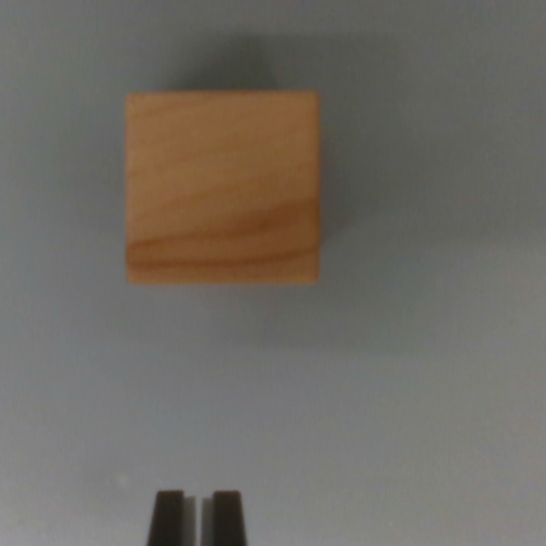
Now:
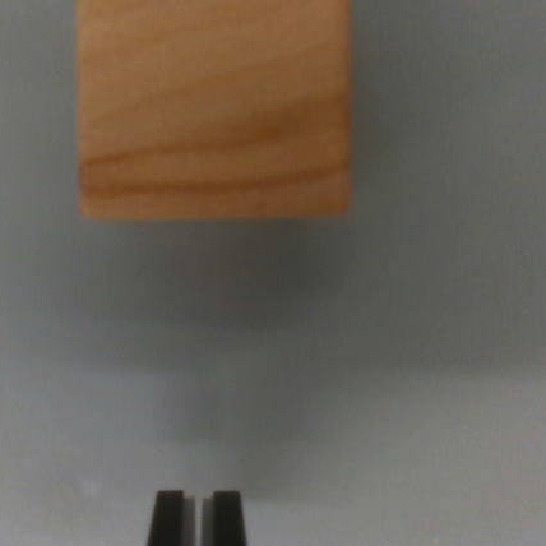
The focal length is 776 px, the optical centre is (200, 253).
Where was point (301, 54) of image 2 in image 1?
[285, 170]
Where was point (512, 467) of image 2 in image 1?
[449, 466]
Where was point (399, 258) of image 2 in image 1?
[363, 304]
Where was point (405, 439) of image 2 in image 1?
[367, 444]
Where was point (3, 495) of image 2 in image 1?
[57, 484]
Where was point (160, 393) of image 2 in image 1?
[178, 407]
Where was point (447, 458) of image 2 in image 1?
[399, 459]
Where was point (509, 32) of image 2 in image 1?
[447, 133]
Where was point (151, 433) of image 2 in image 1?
[171, 437]
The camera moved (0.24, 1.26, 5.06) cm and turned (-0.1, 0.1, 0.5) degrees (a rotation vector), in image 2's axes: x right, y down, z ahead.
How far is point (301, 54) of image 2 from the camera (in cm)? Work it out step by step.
Match in image 1: (285, 170)
Lens distortion: small
Corrected for the turn = (285, 170) rotated by (0.1, -0.1, -0.5) degrees = (283, 168)
Parallax in y = 168 - 54 = 114 px
Pixels from centre = 168 - 253 = -85 px
Depth = (focal length * move down - pixels from centre * move ahead) / parallax = (776 * 1.26 - (-85) * 5.06) / 114 = (977.76 - (-430.1)) / 114 = 1407.86 / 114 = 12.3 cm
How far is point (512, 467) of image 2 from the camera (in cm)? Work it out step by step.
Match in image 1: (449, 466)
Lens distortion: small
Corrected for the turn = (449, 466) rotated by (0.1, -0.1, -0.5) degrees = (449, 462)
Parallax in x = 449 - 512 = -63 px
Pixels from centre = 449 - 200 = 249 px
Depth = (focal length * move right - pixels from centre * move ahead) / parallax = (776 * 0.24 - 249 * 5.06) / (-63) = (186.24 - 1259.94) / (-63) = -1073.7 / (-63) = 17.0 cm
